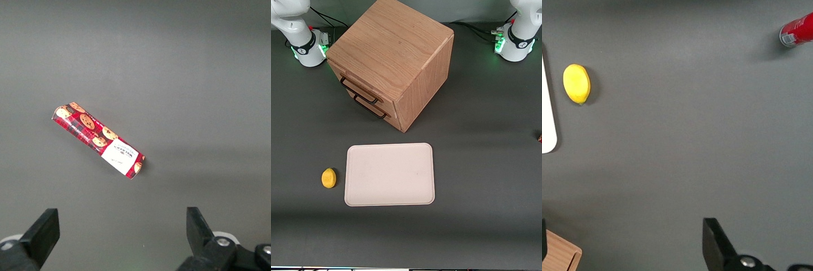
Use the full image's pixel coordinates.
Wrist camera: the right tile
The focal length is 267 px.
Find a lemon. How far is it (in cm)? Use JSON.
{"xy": [577, 82], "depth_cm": 57.3}
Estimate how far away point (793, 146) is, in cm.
62.5
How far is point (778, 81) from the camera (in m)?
0.601
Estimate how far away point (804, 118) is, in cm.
61.3
